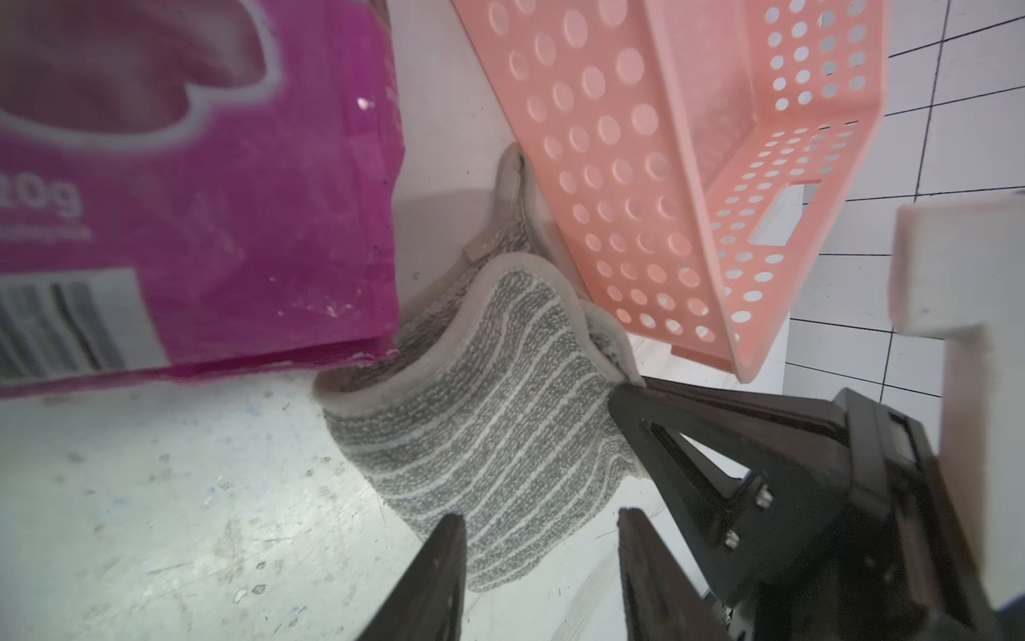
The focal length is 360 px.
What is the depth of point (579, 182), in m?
0.15
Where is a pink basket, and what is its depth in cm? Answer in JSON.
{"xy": [692, 166], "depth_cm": 11.4}
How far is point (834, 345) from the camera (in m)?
0.46
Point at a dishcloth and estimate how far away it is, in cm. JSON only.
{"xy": [487, 399], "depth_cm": 12.7}
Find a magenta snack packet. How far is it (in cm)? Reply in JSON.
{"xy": [193, 193], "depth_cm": 6.3}
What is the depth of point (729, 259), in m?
0.21
